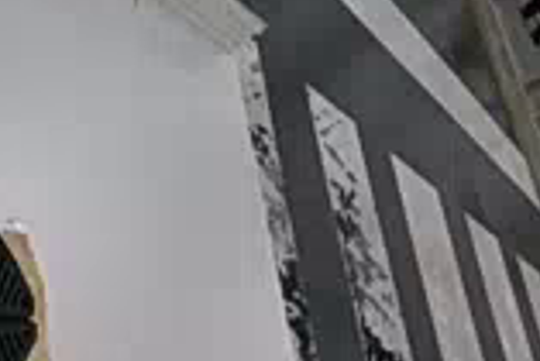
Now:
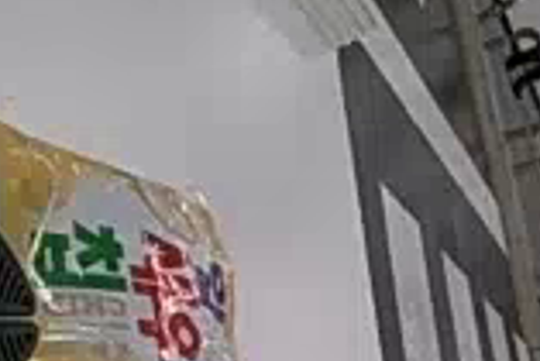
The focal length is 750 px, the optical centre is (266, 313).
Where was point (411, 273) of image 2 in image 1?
[432, 239]
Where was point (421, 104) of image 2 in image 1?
[430, 69]
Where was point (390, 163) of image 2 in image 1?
[400, 133]
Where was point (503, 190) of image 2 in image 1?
[529, 144]
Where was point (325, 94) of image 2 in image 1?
[221, 99]
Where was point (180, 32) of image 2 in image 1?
[38, 76]
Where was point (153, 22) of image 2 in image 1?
[6, 73]
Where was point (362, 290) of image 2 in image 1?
[267, 274]
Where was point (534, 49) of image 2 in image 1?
out of view
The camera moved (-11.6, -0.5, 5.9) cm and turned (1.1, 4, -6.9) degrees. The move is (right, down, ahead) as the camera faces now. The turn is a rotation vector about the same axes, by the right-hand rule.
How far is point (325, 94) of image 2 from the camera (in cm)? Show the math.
Match in image 1: (221, 99)
Lens distortion: small
Without the rotation = (221, 99) rotated by (-1.1, -4, 6.9) degrees = (194, 106)
Parallax in x = 194 - 325 = -131 px
Pixels from centre = 194 - 266 = -72 px
Depth = (focal length · move right - pixels from centre · move ahead) / parallax = (750 · (-11.6) - (-72) · 5.9) / (-131) = (-8700 - (-424.8)) / (-131) = -8275.2 / (-131) = 63.2 cm
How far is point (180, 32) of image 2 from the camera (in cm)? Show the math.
Match in image 1: (38, 76)
Lens distortion: small
Without the rotation = (38, 76) rotated by (-1.1, -4, 6.9) degrees = (11, 57)
Parallax in x = 11 - 180 = -169 px
Pixels from centre = 11 - 266 = -255 px
Depth = (focal length · move right - pixels from centre · move ahead) / parallax = (750 · (-11.6) - (-255) · 5.9) / (-169) = (-8700 - (-1504.5)) / (-169) = -7195.5 / (-169) = 42.6 cm
